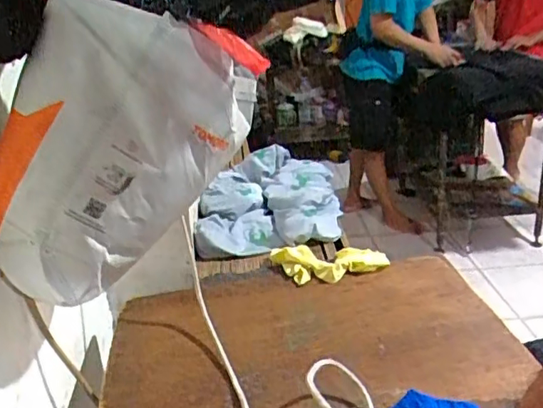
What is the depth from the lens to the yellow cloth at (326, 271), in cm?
97.8
